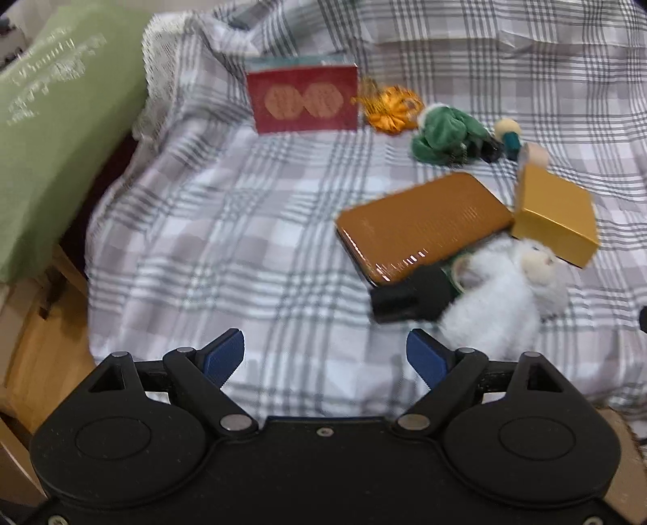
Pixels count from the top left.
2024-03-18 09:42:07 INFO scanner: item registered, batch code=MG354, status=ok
Q1. Depth estimate for the spot at pixel (247,214), please. (in millimeters)
A1. 272

Q2. How far off is the white plush bear @ (506,291) from the red box @ (303,99)? (in millimeters)
A2. 315

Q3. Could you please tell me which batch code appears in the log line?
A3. The batch code in the log line is MG354.

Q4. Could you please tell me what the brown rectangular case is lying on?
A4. The brown case is lying on a plaid cloth.

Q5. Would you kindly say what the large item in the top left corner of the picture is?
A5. It is a green cushion-like item with white decoration on it.

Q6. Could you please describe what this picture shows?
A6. A black gripper with blue-tipped fingers faces a grey and white checked cloth holding a brown case, a gold box, a red box, an orange ornament, a green item and a fluffy white toy.

Q7. Measure how far the brown case @ (421,226) and the green plush toy @ (445,135) are from each other. (in millimeters)
A7. 128

Q8. The orange ornament @ (390,109) and the gold box @ (554,220): which one is nearer to the camera?
A8. gold box

